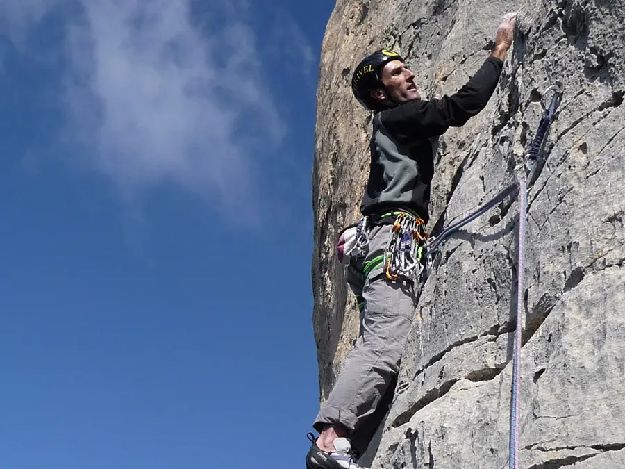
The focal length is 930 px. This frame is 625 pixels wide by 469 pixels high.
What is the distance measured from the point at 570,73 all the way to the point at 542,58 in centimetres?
29

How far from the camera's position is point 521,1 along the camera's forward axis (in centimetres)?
556

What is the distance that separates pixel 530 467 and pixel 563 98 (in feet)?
5.31

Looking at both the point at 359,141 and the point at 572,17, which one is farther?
the point at 359,141

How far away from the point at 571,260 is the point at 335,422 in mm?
1580

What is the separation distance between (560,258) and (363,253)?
1573 mm

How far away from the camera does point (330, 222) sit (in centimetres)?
785

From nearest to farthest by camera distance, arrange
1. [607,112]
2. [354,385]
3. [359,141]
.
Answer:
[607,112], [354,385], [359,141]

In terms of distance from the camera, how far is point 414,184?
5.13m

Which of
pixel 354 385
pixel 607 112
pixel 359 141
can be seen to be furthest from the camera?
pixel 359 141

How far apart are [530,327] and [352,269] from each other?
1652 millimetres

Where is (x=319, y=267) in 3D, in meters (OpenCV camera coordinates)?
(0.06, 0.29, 8.13)

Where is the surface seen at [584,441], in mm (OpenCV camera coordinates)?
(891, 678, 3084)

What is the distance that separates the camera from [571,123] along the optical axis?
12.8 ft

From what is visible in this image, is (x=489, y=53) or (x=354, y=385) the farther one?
(x=489, y=53)

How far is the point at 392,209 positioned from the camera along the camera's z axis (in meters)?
5.01

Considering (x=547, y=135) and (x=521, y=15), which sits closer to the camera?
(x=547, y=135)

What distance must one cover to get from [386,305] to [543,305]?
1245mm

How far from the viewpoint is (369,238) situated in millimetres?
5018

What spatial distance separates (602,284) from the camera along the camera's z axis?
3309 mm

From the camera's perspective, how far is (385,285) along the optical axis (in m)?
4.83

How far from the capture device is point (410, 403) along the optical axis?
4.38 m

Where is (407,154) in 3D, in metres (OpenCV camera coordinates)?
(0.53, -0.45, 5.20)
